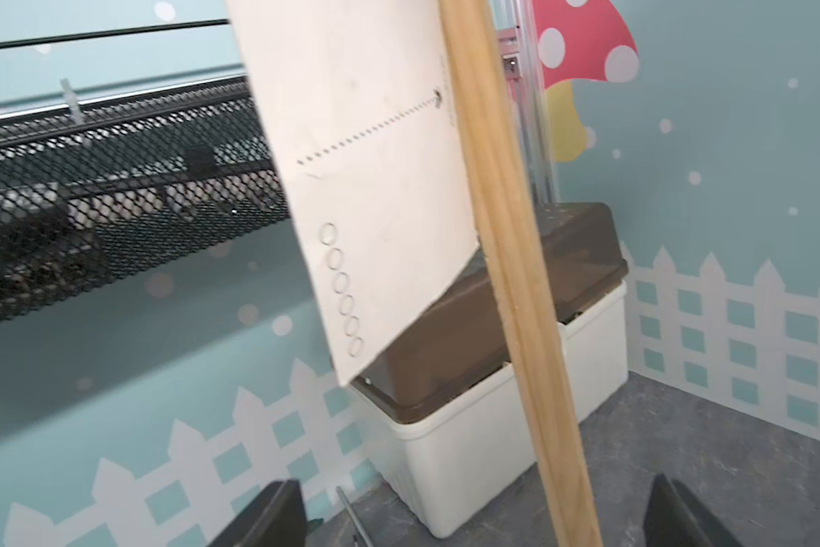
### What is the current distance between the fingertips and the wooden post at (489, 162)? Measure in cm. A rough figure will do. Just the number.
15

